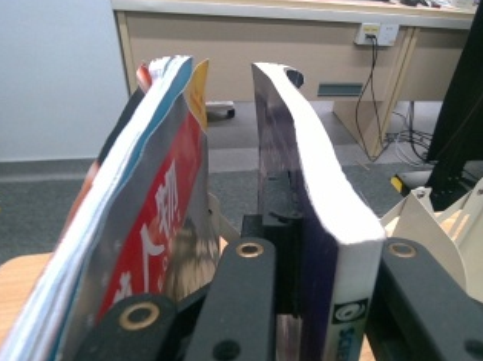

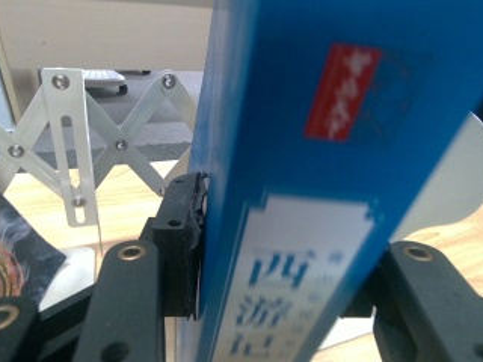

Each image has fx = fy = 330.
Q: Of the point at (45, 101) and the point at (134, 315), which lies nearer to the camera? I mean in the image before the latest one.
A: The point at (134, 315).
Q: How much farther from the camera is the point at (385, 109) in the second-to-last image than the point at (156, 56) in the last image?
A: 0.9 feet.
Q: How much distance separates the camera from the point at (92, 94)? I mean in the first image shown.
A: ~4.5 feet.
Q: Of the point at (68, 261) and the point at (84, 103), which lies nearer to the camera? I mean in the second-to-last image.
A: The point at (68, 261).
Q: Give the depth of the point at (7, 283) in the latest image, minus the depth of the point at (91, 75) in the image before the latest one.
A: -3.7 feet.
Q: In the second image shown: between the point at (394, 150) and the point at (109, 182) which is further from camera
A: The point at (109, 182).
